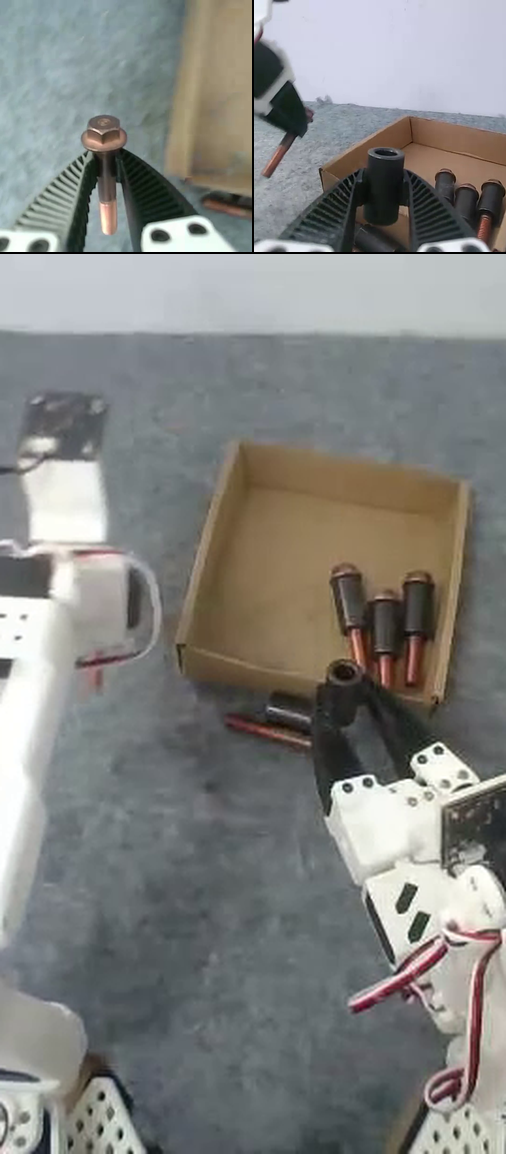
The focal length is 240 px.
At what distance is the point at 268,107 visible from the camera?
0.596 ft

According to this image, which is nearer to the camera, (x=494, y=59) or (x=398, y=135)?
(x=398, y=135)

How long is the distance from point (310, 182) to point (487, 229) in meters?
0.188

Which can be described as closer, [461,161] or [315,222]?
[315,222]

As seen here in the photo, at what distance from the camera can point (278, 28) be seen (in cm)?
52.1

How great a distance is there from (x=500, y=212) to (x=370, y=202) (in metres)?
0.128

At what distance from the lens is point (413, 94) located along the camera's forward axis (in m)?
0.445

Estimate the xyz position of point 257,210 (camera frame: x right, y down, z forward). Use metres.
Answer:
(-0.118, 0.082, 0.239)

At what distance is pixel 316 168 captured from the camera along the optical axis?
0.974 ft

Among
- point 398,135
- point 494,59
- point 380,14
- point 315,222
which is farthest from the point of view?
point 380,14

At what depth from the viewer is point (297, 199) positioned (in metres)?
0.248

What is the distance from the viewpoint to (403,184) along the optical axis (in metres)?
0.117

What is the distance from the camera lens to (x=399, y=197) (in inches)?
4.68

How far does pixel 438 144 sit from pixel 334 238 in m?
0.242

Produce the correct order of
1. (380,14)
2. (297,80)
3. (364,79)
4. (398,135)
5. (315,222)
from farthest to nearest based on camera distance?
(297,80) → (364,79) → (380,14) → (398,135) → (315,222)

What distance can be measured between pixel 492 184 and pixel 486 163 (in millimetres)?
68

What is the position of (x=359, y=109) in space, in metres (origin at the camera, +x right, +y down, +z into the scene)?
(-0.042, -0.034, 0.486)

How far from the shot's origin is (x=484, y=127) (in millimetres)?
356

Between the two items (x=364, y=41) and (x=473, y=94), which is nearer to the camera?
(x=473, y=94)

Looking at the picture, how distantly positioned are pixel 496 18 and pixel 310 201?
1.140ft

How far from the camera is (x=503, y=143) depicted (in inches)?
9.85

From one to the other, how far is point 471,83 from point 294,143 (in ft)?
0.981

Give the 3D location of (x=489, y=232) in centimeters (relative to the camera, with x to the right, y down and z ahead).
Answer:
(8.2, 8.0, 17.3)
